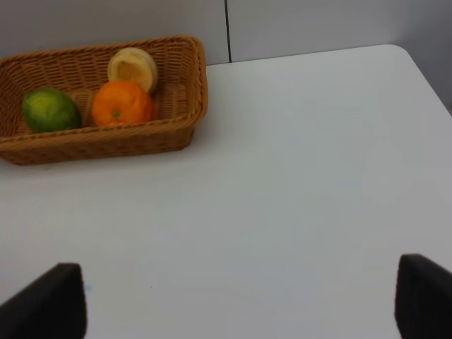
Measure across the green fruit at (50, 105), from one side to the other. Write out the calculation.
Actual size ≈ 5.3 cm
Edges: (48, 88), (54, 130)
Apparent size = √((54 − 48)² + (130 − 88)²) = 42 px
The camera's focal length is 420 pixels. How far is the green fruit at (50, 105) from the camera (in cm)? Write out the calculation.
Depth = focal length × actual size ÷ apparent size = 420 × 5.3 ÷ 42 = 53.0 cm
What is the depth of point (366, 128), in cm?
53.2
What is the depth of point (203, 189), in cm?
48.8
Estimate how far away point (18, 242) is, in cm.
46.2
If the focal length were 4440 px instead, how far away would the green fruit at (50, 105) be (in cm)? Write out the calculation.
Depth = focal length × actual size ÷ apparent size = 4440 × 5.3 ÷ 42 = 560.3 cm
